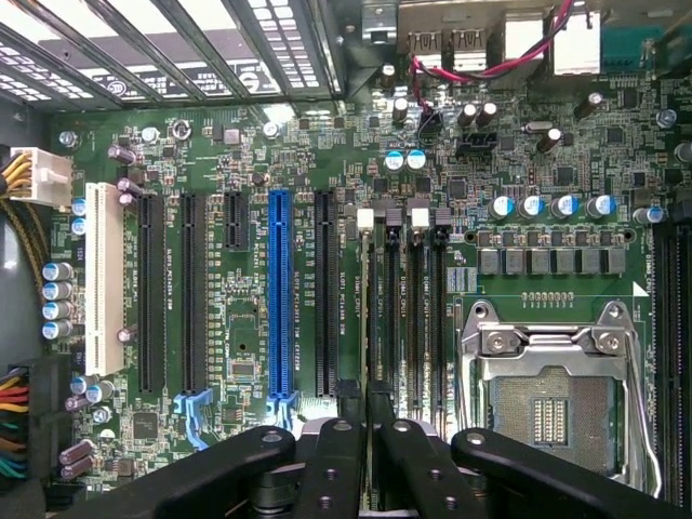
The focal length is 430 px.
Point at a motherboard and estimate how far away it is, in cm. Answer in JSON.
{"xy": [455, 258], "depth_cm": 18.7}
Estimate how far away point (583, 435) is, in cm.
17.9
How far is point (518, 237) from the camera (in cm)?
18.5
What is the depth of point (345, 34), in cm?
17.0
